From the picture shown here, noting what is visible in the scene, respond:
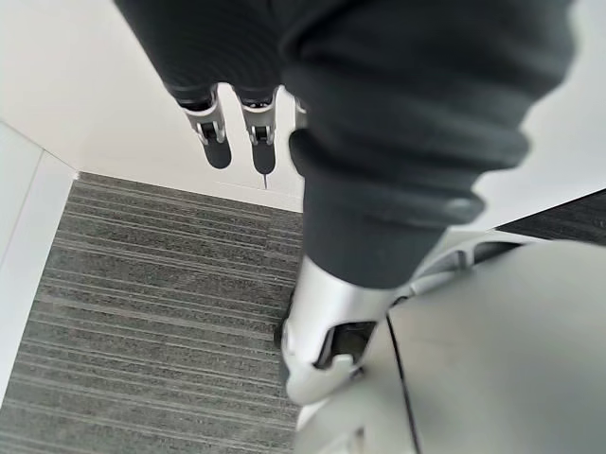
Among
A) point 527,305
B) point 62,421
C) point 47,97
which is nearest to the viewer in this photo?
point 527,305

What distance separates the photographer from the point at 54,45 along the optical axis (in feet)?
0.842

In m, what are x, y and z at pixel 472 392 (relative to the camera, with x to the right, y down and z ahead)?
(0.074, 0.068, 0.133)

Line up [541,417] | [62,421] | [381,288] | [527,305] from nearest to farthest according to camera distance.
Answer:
[381,288]
[541,417]
[527,305]
[62,421]

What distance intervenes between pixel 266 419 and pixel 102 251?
45.6 centimetres

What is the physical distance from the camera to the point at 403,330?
16.5 cm

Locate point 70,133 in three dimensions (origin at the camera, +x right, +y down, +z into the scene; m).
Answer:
(-0.358, -0.164, 0.437)

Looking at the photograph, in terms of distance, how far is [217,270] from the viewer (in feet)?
1.929

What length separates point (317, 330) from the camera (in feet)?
0.322

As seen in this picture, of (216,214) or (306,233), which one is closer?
(306,233)

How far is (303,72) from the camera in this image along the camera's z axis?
0.062 m

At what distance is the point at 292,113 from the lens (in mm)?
293

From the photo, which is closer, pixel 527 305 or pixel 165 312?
pixel 527 305

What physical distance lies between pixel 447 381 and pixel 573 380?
52 millimetres

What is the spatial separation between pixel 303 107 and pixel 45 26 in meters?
0.305

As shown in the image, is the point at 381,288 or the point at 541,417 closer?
the point at 381,288

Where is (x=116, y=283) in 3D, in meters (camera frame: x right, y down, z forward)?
(-0.376, 0.078, 0.571)

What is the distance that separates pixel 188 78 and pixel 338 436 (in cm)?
15.5

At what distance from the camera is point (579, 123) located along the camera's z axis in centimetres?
23.1

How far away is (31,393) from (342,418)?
67.9 cm

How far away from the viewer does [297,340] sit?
10.7 centimetres

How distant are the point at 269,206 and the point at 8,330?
527 millimetres

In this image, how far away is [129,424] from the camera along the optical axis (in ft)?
1.730
